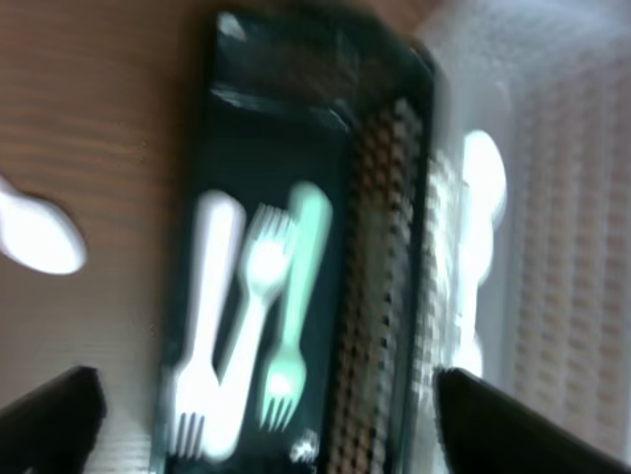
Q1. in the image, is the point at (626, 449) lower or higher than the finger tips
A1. In the image, the point at (626, 449) appears lower than the finger tips.

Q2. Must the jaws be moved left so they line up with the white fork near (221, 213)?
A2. Yep

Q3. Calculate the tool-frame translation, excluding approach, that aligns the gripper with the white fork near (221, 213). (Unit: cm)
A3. Aligning the claw with the white fork near (221, 213) in gripper coordinates takes 2.7 centimeters left and 3.4 centimeters down.

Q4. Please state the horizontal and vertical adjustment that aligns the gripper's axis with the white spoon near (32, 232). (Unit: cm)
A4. Move the gripper 13.5 centimeters left and 3.5 centimeters down.

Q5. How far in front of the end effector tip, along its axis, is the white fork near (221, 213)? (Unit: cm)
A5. About 18.3 centimeters.

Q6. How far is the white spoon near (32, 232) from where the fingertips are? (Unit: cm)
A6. Looks like 20.9 centimeters.

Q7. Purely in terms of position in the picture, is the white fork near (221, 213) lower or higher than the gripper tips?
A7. In the picture, the white fork near (221, 213) appears higher than the gripper tips.

